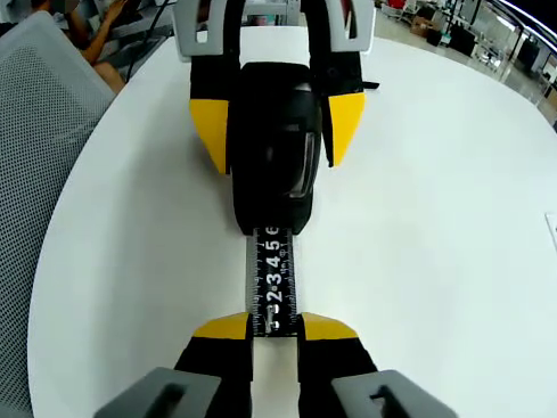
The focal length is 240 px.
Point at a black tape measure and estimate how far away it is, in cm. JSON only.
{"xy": [275, 287], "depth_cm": 12.3}
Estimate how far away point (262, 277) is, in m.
0.126
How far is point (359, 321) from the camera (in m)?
0.120
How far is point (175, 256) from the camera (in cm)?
13.9
